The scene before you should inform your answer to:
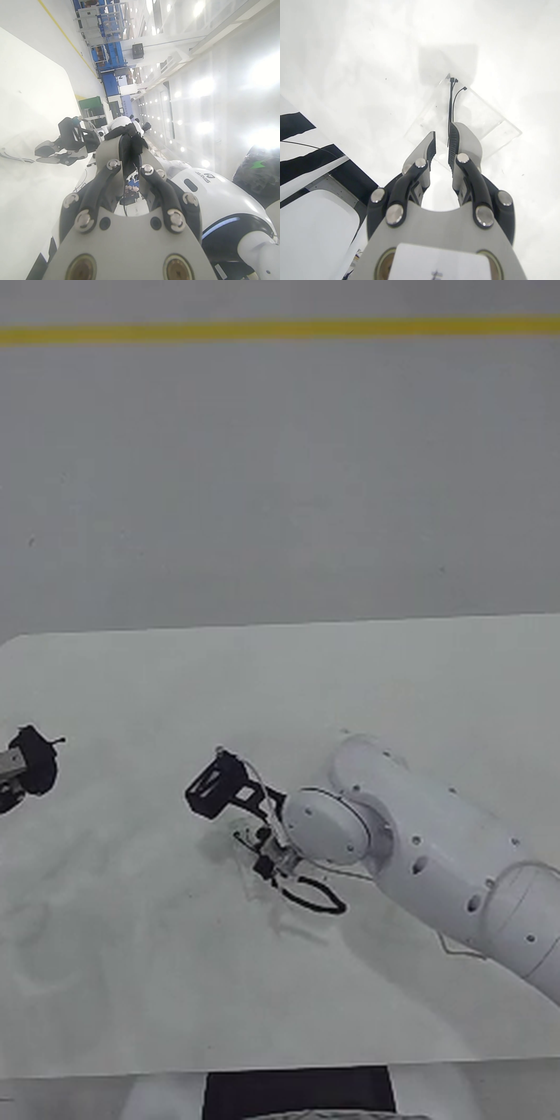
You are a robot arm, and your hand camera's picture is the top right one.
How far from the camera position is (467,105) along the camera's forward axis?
0.142 meters

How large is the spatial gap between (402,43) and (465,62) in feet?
0.256

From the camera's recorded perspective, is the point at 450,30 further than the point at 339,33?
No

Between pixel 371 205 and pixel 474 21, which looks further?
pixel 474 21

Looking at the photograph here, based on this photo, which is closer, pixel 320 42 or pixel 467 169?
pixel 467 169

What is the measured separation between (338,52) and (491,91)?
209 millimetres

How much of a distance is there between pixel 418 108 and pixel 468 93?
0.236 ft

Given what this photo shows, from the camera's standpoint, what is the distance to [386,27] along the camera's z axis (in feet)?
0.448

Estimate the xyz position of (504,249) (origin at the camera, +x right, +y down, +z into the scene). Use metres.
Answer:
(0.035, 0.045, 0.047)

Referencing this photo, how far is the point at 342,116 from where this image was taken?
0.754ft

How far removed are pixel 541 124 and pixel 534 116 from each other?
1.3 cm

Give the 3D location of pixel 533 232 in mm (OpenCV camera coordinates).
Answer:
(212, 171, 198)

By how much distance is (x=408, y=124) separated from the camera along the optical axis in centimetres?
19.0

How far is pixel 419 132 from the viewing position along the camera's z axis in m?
0.189

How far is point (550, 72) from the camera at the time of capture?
94 millimetres

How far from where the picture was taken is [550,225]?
0.179m

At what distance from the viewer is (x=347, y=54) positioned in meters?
0.171

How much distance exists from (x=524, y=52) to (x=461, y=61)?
0.064 meters

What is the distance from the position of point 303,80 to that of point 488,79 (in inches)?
11.14

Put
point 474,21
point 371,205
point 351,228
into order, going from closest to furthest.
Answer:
point 371,205 < point 474,21 < point 351,228

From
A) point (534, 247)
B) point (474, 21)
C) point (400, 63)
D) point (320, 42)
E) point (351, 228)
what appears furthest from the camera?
point (351, 228)

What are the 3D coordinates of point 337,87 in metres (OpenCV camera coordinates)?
(-0.124, -0.083, 0.203)

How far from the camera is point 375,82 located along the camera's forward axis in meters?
0.175
